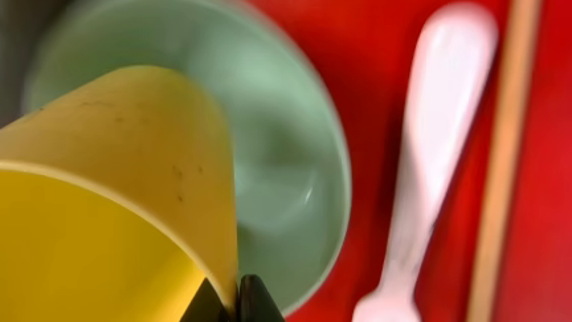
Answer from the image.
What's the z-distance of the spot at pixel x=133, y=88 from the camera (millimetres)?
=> 121
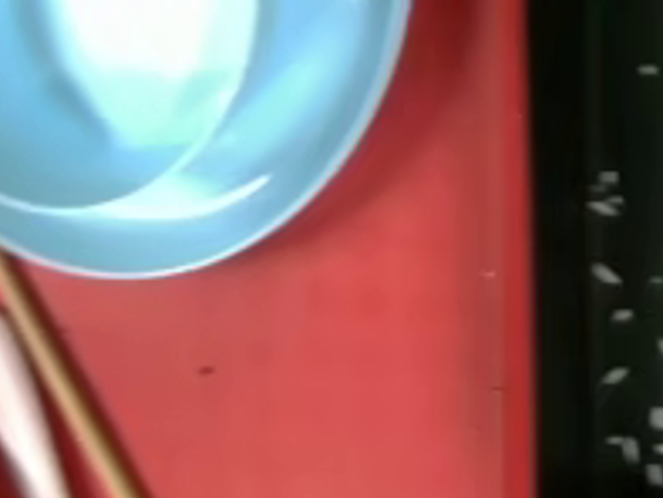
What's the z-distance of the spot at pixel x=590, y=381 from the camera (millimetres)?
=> 300
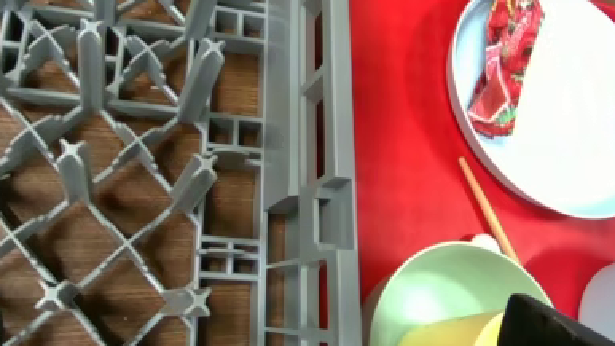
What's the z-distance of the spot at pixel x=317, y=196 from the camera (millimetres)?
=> 234
